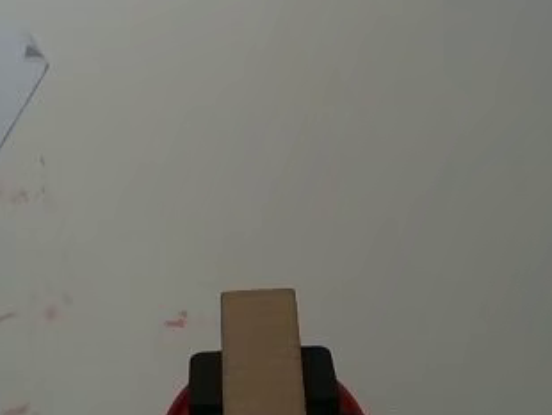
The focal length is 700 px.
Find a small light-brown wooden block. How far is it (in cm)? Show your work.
Location: (266, 412)
Edges: (222, 403), (302, 399)
Size in the image = √((302 − 222)² + (403 − 399)²) = 80 px
Physical size ≈ 1.7 cm
Depth = focal length × physical size / size in the image = 700 × 1.7 / 80 = 14.9 cm
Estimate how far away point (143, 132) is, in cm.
29.6
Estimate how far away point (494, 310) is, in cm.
24.8
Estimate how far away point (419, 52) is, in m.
0.317
